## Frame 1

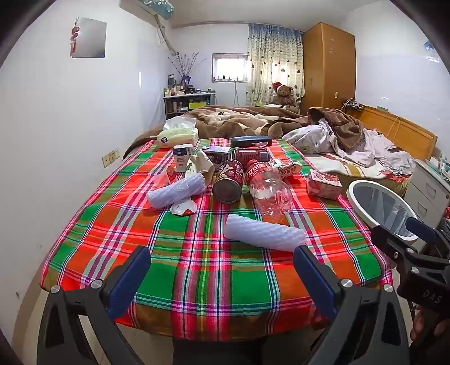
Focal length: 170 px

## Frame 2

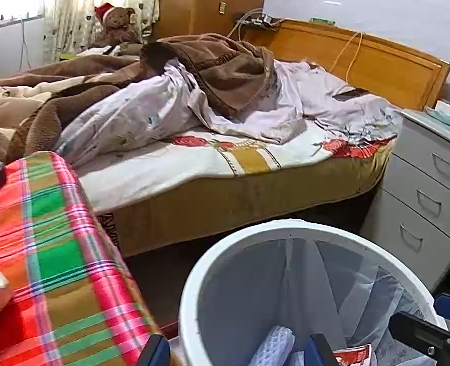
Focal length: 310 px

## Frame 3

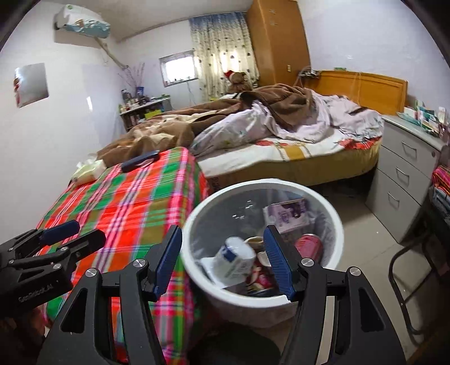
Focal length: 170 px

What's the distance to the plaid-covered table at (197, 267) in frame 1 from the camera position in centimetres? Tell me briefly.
19.8 cm from the camera.
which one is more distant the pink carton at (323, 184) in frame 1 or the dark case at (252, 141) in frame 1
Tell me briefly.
It's the dark case.
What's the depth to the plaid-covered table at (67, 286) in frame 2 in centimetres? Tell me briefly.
I'd estimate 22.4 cm.
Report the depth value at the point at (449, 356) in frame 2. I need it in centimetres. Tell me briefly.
I'd say 10.6 cm.
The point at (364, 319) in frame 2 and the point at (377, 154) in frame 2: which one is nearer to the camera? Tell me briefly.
It's the point at (364, 319) in frame 2.
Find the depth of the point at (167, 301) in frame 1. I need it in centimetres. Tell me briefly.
Its depth is about 15.7 cm.
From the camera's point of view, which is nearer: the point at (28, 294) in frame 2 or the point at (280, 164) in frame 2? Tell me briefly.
It looks like the point at (28, 294) in frame 2 is nearer.
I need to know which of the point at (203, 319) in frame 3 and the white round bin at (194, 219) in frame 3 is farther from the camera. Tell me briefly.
The white round bin at (194, 219) in frame 3, by depth.
